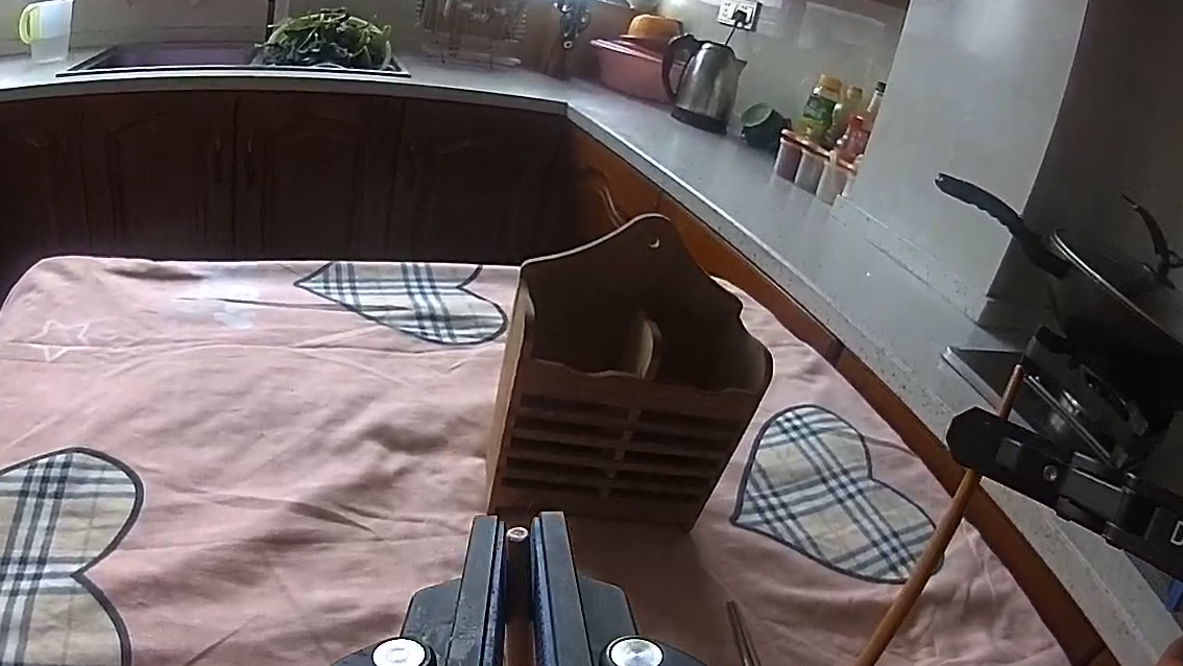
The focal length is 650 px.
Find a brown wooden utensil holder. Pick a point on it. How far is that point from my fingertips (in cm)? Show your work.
Where the fingertips would meet: at (509, 536), depth ≈ 13.1 cm
Brown wooden utensil holder: at (636, 377), depth ≈ 34.6 cm
Ahead = object depth − fingertip depth = 34.6 − 13.1 = 21.5 cm
Right of the fingertips ≈ 6.9 cm
Down from the fingertips ≈ -3.0 cm
Straight-line distance = √(ahead² + right² + down²) = √(21.5² + 6.9² + (-3.0)²) = 22.8 cm
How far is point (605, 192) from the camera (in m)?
1.221
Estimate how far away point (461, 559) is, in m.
0.365
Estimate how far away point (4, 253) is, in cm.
115.7
